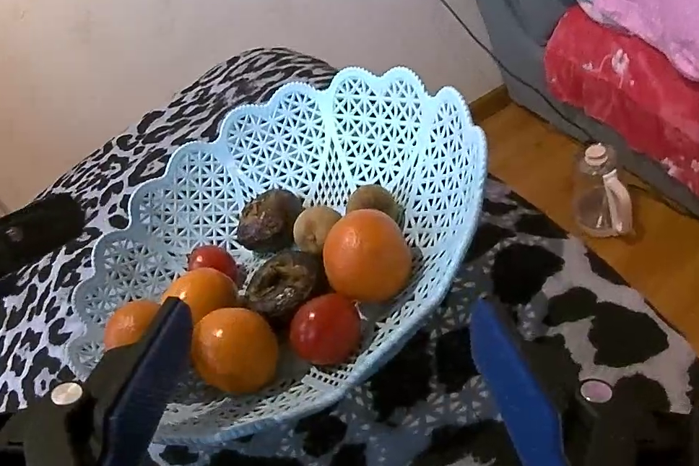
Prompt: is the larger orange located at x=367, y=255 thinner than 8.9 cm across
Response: Yep

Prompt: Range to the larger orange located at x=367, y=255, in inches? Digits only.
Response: 6.7

